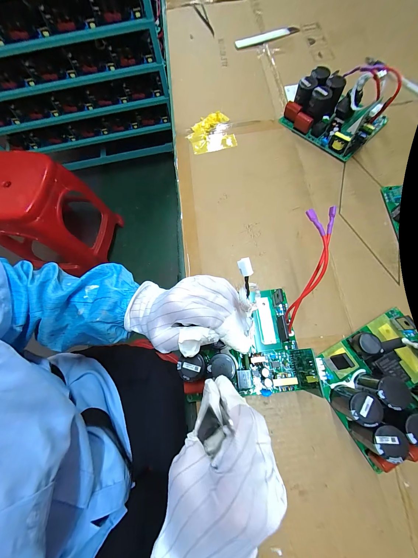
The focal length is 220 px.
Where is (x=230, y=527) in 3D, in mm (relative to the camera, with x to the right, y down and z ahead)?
(12, 140, 126)

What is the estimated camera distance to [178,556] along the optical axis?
0.14 metres

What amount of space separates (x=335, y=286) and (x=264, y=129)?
0.30 m

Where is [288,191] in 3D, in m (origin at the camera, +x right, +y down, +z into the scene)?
(0.125, -0.137, 0.352)

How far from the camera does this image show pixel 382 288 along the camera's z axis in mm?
296

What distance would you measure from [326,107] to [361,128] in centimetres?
8.8

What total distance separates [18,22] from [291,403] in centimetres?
130.4

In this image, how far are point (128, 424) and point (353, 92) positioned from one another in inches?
25.32

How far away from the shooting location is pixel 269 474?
14.5 cm

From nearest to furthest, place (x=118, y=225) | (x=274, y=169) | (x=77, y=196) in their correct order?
(x=274, y=169) < (x=77, y=196) < (x=118, y=225)

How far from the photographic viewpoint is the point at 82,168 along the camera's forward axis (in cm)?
120.6

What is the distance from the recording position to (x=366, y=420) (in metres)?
0.21

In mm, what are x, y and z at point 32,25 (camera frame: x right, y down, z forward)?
(-603, -866, 766)

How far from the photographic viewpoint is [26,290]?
284 mm

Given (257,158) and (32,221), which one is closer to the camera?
(257,158)

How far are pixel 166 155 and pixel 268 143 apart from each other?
3.296 feet

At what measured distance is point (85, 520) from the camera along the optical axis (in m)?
0.27

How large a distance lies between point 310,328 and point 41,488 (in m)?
0.30

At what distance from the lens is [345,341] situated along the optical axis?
272 mm

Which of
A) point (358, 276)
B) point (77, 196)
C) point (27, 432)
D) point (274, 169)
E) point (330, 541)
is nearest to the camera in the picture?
point (27, 432)

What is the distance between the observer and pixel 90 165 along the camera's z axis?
3.974ft

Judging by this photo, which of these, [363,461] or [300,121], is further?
[300,121]

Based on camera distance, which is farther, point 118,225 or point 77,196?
point 118,225
